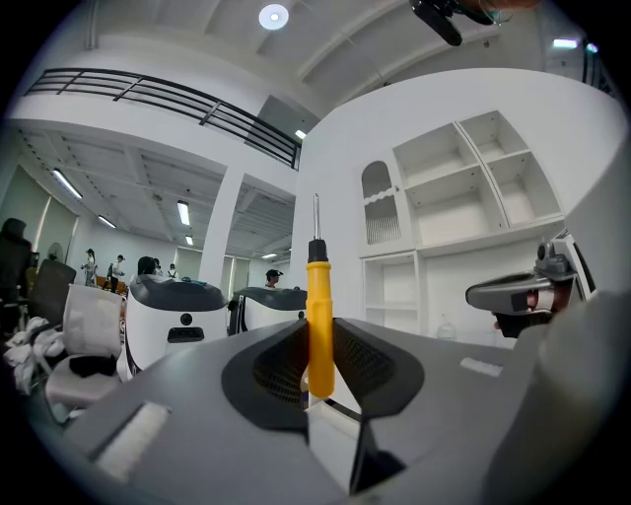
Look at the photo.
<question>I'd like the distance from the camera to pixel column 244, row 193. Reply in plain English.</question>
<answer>From the viewpoint of this photo, pixel column 244, row 193 is 2.19 m away.</answer>
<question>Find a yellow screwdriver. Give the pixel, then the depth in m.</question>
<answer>column 317, row 297, 0.11 m</answer>
